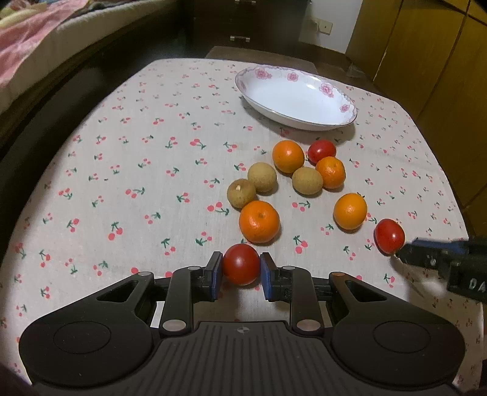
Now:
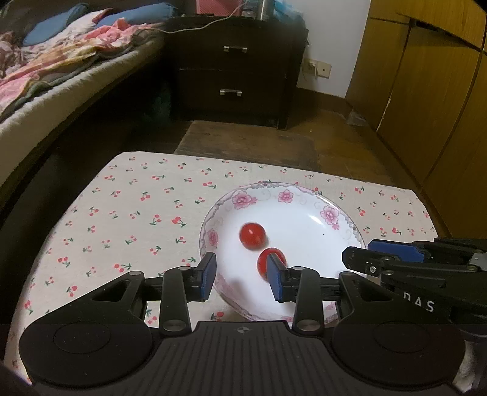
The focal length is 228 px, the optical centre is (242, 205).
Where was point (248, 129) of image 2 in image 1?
[260, 52]
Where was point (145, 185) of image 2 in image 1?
[184, 72]
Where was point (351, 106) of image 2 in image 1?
[350, 60]
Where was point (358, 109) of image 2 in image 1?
[357, 62]
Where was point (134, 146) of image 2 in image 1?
hidden
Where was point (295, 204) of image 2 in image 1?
[300, 82]
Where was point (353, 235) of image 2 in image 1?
[344, 98]
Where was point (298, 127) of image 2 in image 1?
hidden
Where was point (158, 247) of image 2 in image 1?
[200, 96]
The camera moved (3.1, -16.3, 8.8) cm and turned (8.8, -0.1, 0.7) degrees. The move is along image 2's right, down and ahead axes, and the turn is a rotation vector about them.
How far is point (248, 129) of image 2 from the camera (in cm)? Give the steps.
Match in image 1: (260, 52)
Lens distortion: too large to triangulate
Estimated depth ≈ 48.9 cm
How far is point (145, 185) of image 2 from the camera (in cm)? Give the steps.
Match in image 1: (184, 72)
Lens distortion: too large to triangulate
Estimated depth ≈ 31.4 cm
